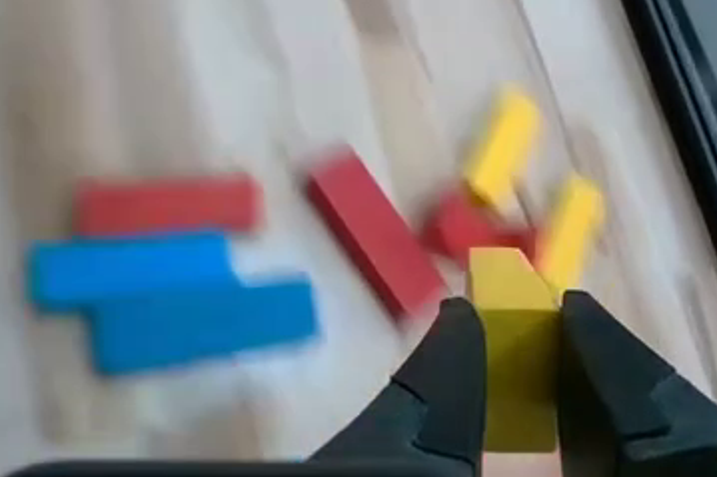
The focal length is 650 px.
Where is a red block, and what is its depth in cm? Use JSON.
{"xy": [368, 226], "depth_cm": 31.9}
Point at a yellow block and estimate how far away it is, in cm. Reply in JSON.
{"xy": [500, 156], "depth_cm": 36.9}
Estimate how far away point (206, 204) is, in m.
0.287
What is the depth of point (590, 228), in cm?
38.2
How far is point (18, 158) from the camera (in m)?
0.273
